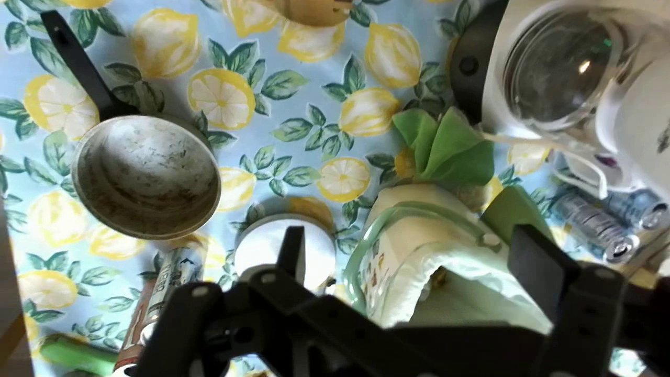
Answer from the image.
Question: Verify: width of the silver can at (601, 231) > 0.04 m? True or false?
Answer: True

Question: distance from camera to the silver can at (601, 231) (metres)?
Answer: 0.561

